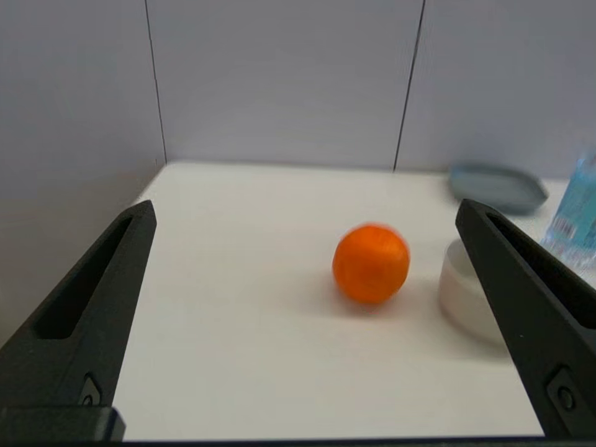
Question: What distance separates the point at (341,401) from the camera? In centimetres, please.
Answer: 31.3

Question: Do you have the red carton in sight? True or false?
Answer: False.

